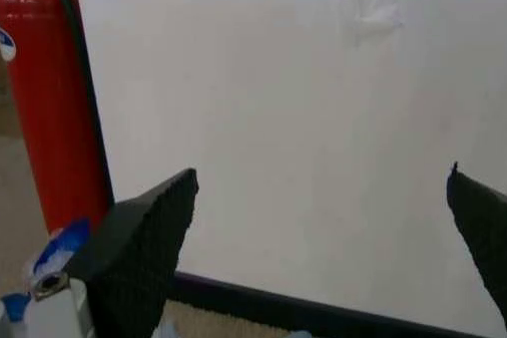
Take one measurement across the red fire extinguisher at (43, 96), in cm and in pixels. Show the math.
Actual span ≈ 12.2 cm
Opposite edges: (16, 104), (91, 84)
Span in pixels = √((91 - 16)² + (104 - 84)²) = 78 px
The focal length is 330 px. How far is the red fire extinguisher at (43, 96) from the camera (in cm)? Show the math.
Depth = focal length × actual span / span in pixels = 330 × 12.2 / 78 = 51.6 cm
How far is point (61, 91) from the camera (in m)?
0.523
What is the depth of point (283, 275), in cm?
53.4
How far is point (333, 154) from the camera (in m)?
0.456
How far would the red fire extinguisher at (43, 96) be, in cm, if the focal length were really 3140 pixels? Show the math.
Depth = focal length × actual span / span in pixels = 3140 × 12.2 / 78 = 491.1 cm
